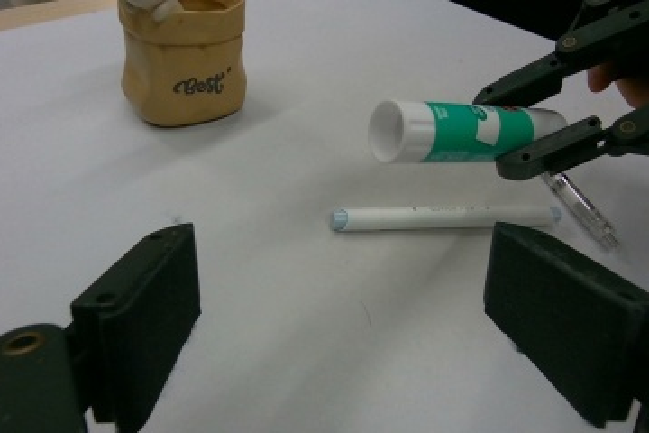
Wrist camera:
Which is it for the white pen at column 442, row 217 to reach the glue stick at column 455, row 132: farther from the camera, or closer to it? closer
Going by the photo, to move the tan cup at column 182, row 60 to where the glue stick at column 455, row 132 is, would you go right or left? right
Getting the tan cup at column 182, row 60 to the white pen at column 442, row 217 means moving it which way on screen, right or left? right
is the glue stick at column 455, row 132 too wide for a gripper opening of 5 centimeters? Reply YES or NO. NO
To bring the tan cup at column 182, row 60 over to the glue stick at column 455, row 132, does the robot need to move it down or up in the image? down
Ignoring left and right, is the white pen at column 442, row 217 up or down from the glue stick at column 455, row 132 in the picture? down
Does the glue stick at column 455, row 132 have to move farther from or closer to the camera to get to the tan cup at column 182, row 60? farther
